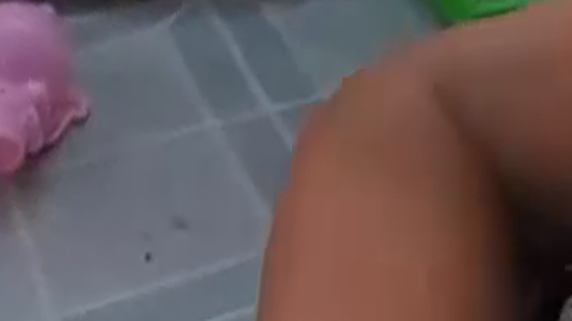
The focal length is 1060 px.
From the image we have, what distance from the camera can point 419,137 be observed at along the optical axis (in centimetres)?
26.6

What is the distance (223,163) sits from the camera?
0.50m

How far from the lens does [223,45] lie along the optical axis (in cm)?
54.2

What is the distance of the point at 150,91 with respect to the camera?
0.52m

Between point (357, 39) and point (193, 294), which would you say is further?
point (357, 39)

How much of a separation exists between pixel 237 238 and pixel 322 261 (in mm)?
232

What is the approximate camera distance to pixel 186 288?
1.497 feet

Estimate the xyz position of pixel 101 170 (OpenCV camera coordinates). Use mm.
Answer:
(-85, 5, 486)

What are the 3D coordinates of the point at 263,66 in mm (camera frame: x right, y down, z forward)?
(-12, -48, 546)

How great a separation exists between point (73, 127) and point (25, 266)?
0.270 ft

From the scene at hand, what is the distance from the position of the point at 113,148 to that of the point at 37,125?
0.04m

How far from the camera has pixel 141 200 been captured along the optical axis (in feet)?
1.57

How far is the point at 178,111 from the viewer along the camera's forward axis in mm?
517

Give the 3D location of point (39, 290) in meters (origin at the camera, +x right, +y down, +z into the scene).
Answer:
(-0.104, 0.055, 0.443)

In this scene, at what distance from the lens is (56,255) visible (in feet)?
1.49

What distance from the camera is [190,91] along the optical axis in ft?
1.72

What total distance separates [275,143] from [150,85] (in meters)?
0.07

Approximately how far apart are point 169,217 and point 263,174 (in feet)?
0.18
